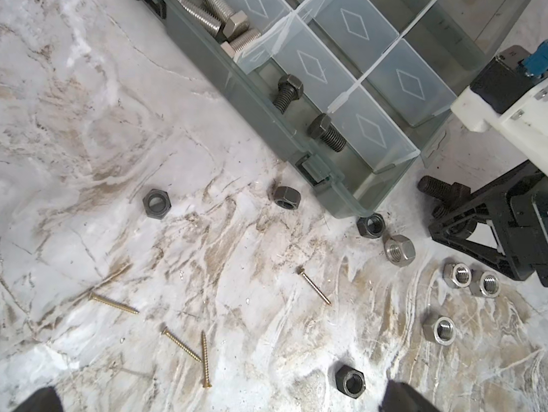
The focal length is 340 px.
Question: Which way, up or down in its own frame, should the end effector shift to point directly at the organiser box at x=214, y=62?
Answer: Move up.

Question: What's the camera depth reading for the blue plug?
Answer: It's 22.0 centimeters away.

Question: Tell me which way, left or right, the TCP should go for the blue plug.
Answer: The answer is right.

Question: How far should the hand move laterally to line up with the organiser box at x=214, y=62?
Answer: Should be 0.5 centimeters left.

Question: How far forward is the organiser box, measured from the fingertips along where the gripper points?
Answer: Approximately 23.5 centimeters.

